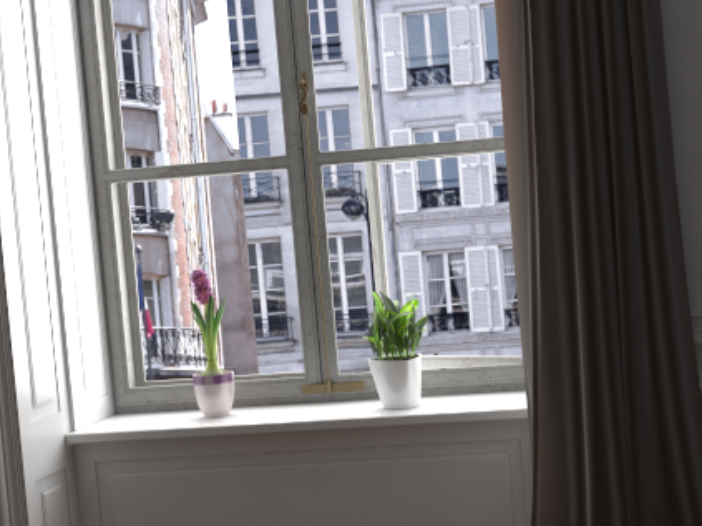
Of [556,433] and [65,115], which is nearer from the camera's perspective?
[556,433]

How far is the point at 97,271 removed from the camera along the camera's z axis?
16.2 ft

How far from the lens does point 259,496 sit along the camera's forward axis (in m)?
4.56

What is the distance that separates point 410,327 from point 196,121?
11.5 feet

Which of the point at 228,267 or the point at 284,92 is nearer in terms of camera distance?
the point at 284,92

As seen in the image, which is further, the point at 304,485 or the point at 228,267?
the point at 228,267

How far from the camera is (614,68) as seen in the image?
3.75 m

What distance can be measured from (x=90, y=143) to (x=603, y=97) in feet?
6.22

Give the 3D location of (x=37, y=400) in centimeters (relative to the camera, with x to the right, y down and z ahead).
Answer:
(-93, 41, 445)

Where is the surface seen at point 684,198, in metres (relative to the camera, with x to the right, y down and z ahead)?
(0.89, -0.17, 3.88)

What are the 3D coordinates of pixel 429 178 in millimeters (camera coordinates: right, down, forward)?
(407, -440, 7617)

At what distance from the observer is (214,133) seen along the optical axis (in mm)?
7720

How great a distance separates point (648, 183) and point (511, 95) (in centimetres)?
43

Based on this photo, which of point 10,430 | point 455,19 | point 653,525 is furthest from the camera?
point 455,19

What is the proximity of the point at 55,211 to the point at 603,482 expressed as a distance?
6.31ft

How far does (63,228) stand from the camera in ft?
15.4

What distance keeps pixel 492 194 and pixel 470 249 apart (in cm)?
31

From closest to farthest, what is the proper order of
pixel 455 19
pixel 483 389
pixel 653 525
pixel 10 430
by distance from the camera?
1. pixel 653 525
2. pixel 10 430
3. pixel 483 389
4. pixel 455 19

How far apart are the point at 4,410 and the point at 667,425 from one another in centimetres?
190

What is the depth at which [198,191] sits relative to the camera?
25.4 ft

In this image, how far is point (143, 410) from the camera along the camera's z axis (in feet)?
16.3

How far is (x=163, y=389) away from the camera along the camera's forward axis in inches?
194

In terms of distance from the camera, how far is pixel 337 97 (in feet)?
25.1
